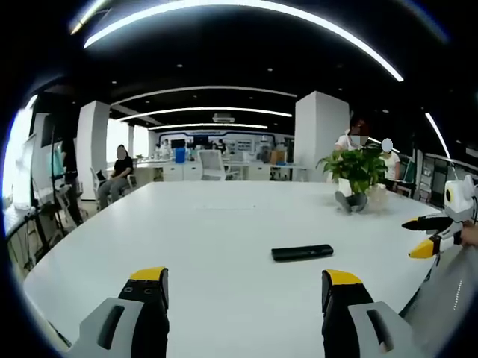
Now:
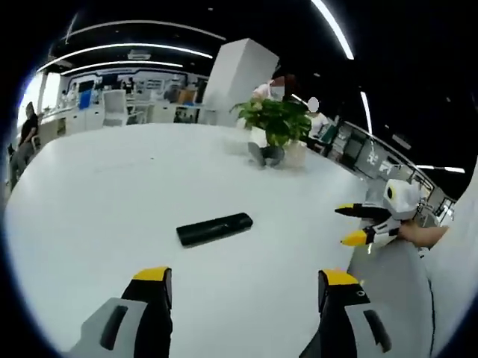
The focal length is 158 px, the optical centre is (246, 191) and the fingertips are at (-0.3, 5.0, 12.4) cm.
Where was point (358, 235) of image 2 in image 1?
[425, 245]
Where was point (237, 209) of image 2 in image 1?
[322, 241]
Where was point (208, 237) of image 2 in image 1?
[296, 257]
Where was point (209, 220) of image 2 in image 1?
[298, 247]
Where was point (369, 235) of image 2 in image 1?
[435, 242]
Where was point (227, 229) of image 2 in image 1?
[312, 254]
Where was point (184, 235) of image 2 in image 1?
[277, 254]
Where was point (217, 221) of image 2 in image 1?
[305, 248]
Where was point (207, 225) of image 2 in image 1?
[296, 250]
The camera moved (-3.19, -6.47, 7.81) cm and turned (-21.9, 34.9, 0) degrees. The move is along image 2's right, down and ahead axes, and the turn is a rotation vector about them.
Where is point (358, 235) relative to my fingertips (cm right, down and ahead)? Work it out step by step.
Same point in image 1: (425, 245)
Lens distortion: too large to triangulate
Depth by eye ≈ 23.1 cm
Right of the camera ≈ 20.8 cm
Down from the camera ≈ 8.2 cm
Offset = (right, down, depth) - fingertips = (20.8, 8.2, 23.1) - (-0.3, 5.0, 12.4) = (21.1, 3.2, 10.7) cm
Between the fingers? no
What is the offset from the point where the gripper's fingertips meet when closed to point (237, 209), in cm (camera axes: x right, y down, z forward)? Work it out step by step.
Same point in image 1: (322, 241)
Lens distortion: too large to triangulate
Depth by eye ≈ 36.1 cm
Right of the camera ≈ -2.2 cm
Down from the camera ≈ 4.2 cm
Offset = (right, down, depth) - fingertips = (-2.2, 4.2, 36.1) - (-0.3, 5.0, 12.4) = (-1.9, -0.8, 23.7) cm
Between the fingers? no
